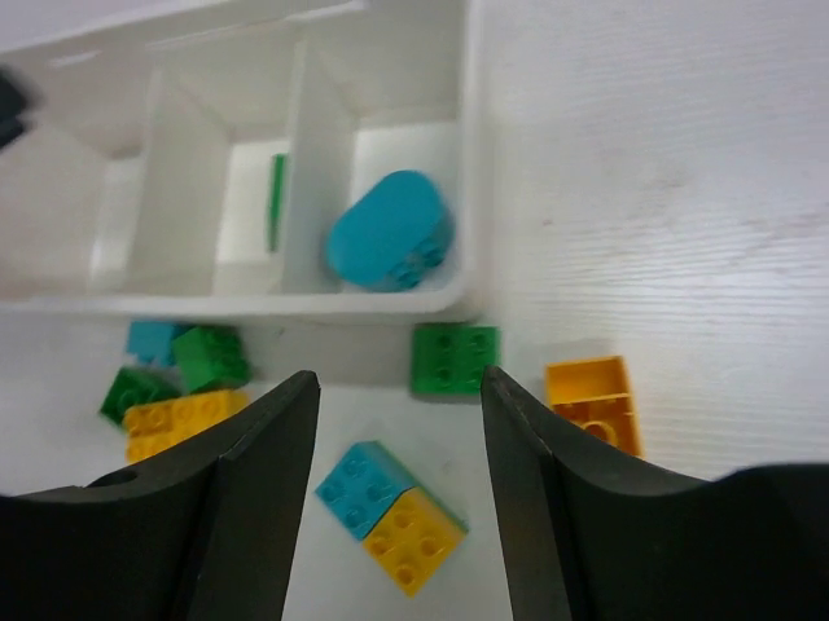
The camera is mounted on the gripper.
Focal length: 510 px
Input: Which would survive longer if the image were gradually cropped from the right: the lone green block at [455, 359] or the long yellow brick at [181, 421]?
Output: The long yellow brick
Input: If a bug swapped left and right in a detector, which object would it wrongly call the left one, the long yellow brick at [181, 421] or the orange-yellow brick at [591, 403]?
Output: The orange-yellow brick
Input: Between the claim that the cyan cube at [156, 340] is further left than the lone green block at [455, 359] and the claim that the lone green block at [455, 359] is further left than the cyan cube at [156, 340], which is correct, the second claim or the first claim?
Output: The first claim
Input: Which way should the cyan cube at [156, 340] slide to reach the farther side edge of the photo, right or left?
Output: Right
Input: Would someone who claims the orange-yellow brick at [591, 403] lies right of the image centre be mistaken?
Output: No
